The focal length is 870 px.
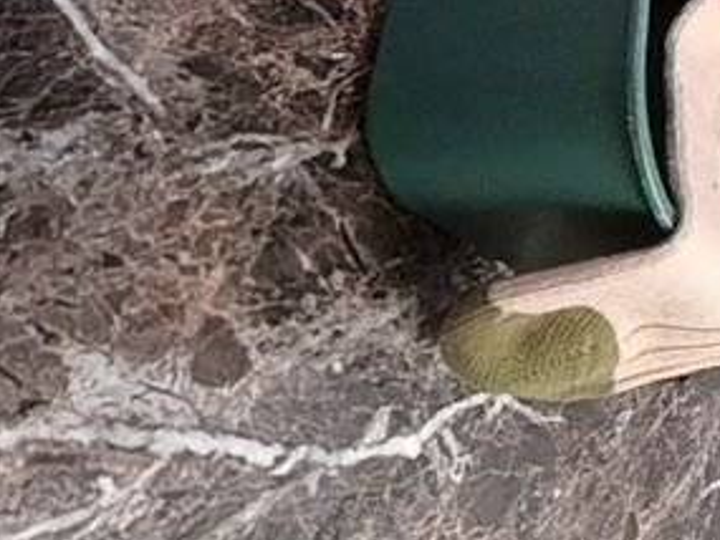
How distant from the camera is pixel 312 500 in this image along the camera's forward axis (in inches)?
8.52

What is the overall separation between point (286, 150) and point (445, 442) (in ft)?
0.345

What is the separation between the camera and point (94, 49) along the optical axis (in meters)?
0.166

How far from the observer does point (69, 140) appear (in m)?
0.163

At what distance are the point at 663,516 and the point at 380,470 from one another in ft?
0.712

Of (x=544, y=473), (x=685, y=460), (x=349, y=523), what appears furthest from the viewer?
(x=685, y=460)

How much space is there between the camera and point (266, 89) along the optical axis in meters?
0.200

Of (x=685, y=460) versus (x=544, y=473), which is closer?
(x=544, y=473)

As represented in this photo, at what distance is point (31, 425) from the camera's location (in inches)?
6.26

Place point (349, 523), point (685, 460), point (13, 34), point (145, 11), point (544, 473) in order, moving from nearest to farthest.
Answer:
point (13, 34) < point (145, 11) < point (349, 523) < point (544, 473) < point (685, 460)

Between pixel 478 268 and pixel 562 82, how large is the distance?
100mm

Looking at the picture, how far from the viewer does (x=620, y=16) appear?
6.41 inches

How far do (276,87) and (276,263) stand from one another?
0.042m

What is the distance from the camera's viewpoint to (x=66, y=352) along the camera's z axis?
0.540ft

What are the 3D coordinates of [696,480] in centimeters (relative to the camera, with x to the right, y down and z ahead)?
(17.5, 10.9, 41.9)

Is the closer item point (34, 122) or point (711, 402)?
point (34, 122)

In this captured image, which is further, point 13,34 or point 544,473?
point 544,473

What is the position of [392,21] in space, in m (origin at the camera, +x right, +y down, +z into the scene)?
(0.009, -0.064, 0.220)

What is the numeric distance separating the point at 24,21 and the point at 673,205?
0.136 metres

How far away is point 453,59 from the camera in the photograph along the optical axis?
0.647 feet

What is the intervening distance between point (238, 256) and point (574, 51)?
0.086m

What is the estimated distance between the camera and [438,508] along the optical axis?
256mm

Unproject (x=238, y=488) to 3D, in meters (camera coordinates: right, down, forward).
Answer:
(-0.027, 0.051, 0.198)
